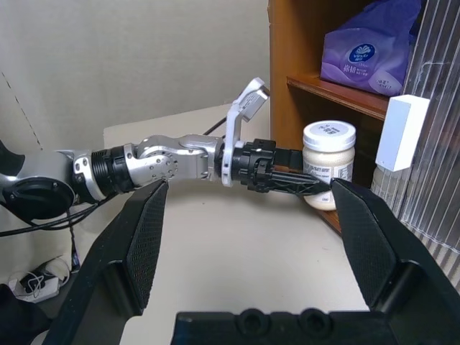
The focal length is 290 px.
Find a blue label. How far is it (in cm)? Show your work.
Pixel: (363, 52)
Edge pixels: (350, 53), (374, 53)
Size in the image = 374 - 350 = 24 px
Actual size ~ 2.4 cm
Depth = focal length * actual size / size in the image = 290 * 2.4 / 24 = 29.0 cm
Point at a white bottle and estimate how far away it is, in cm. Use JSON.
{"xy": [329, 140], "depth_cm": 28.4}
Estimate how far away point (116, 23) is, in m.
0.787
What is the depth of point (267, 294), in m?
0.281
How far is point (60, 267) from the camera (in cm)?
105.3
